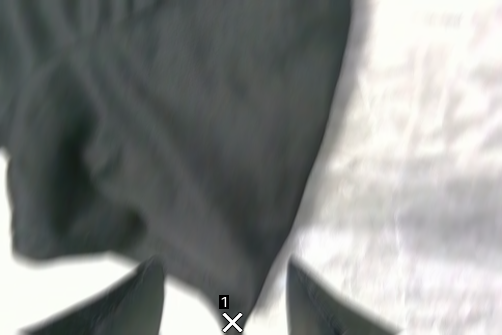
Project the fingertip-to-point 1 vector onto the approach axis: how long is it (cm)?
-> 1.1 centimetres
